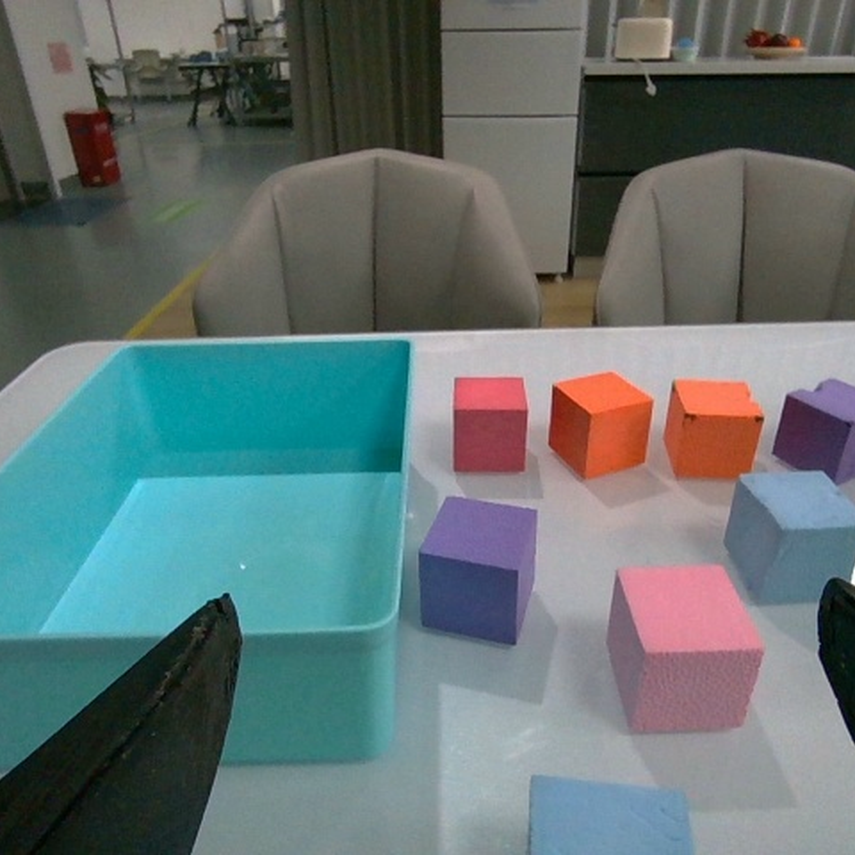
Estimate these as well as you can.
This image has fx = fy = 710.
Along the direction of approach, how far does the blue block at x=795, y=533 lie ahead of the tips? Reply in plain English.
In the pointing direction, the distance still to close between the jaws and the blue block at x=795, y=533 is 25.6cm.
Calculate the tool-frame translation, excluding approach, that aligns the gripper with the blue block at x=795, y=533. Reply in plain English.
To center the blue block at x=795, y=533 on the tool axis, the gripper moves 19.9cm right and 18.9cm down.
